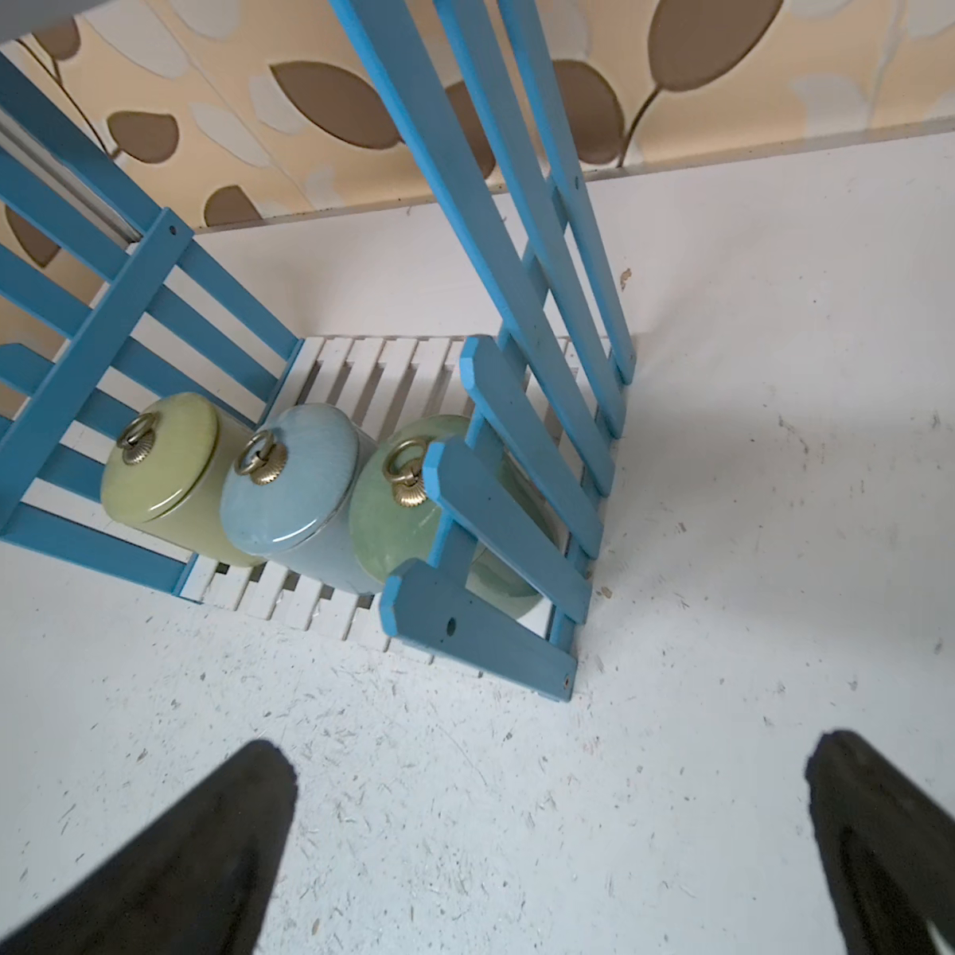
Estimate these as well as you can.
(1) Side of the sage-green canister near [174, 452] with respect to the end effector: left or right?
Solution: left
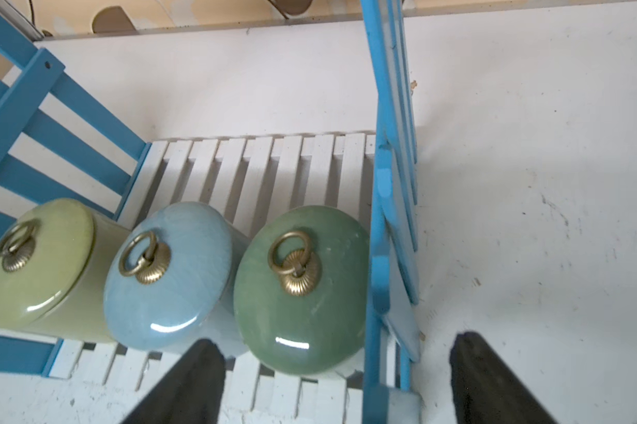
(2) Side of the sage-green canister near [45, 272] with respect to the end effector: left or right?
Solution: left
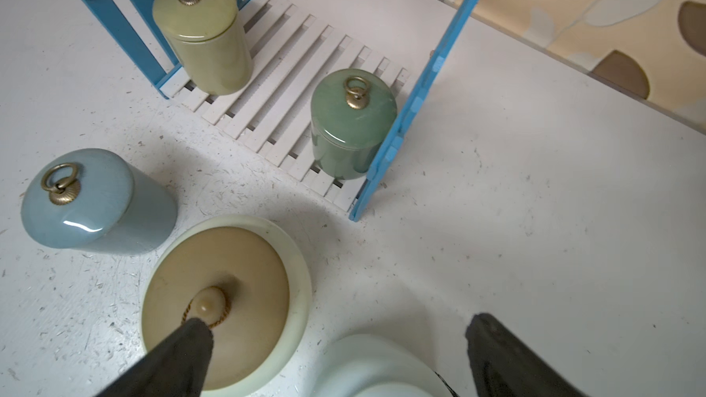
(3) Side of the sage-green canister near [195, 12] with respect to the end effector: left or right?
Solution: left
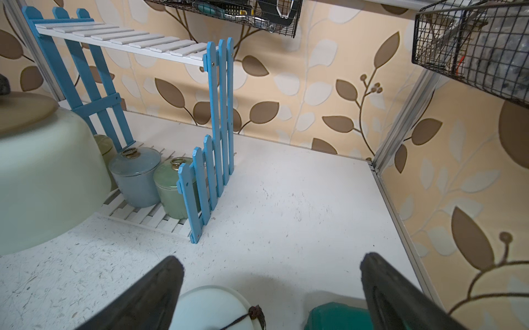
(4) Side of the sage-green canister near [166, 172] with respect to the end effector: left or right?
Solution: left
